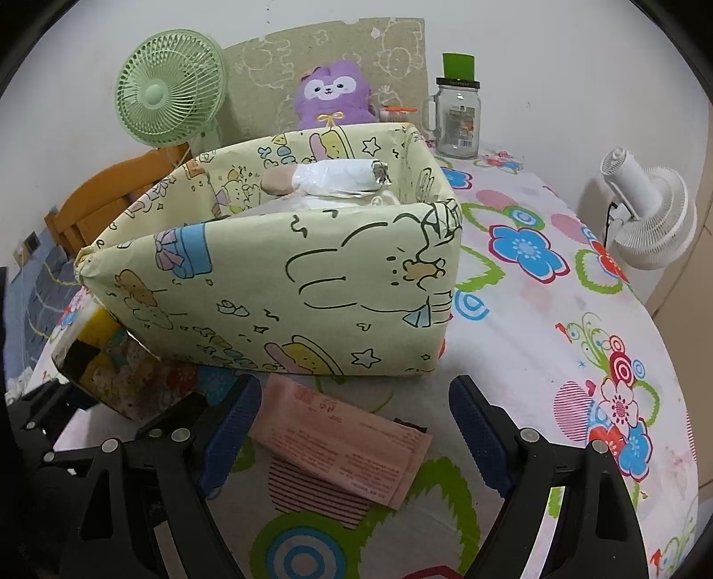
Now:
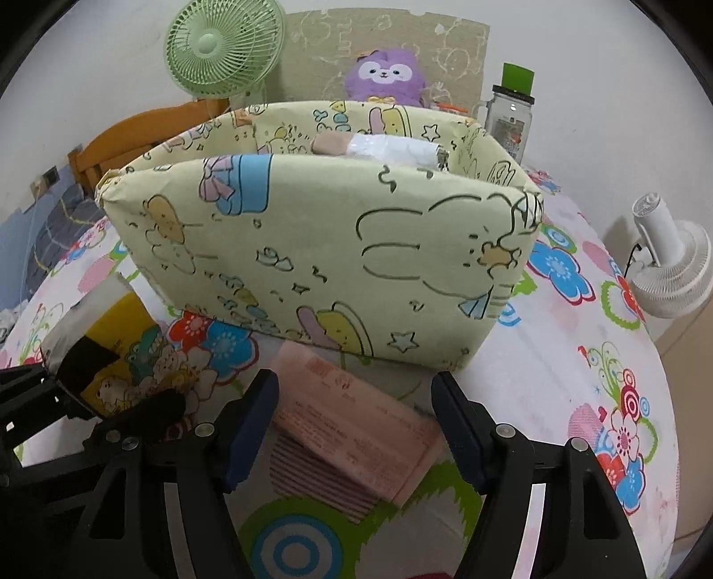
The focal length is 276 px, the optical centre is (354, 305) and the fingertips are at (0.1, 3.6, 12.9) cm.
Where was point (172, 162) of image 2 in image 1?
[132, 237]
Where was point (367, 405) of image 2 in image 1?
[351, 423]
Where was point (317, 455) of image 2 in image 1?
[310, 473]
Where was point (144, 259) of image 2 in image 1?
[128, 322]
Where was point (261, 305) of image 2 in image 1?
[235, 347]
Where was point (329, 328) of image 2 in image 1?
[297, 357]
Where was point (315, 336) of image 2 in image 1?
[287, 366]
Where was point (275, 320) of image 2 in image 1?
[250, 358]
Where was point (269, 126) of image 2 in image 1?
[221, 170]
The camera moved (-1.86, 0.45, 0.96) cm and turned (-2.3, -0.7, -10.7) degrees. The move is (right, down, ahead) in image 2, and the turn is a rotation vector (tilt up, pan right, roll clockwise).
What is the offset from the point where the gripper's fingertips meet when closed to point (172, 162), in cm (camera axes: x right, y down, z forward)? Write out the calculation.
Same point in image 1: (132, 237)
Lens distortion: too large to triangulate
Estimated depth ≈ 12.6 cm
Right of the camera ≈ -11.3 cm
Down from the camera ≈ -8.9 cm
From the fingertips = (right, down, depth) − fingertips = (-11.3, -8.9, 12.6) − (0.1, 3.6, 12.9) = (-11.4, -12.5, -0.3) cm
Is that point where the fingertips would close? no
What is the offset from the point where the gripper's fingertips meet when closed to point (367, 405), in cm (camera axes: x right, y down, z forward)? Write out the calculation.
Same point in image 1: (351, 423)
Lens distortion: too large to triangulate
Estimated depth ≈ 11.0 cm
Right of the camera ≈ 0.5 cm
Down from the camera ≈ 4.2 cm
From the fingertips = (right, down, depth) − fingertips = (0.5, 4.2, 11.0) − (0.1, 3.6, 12.9) = (0.4, 0.6, -1.9) cm
Is that point where the fingertips would close? yes
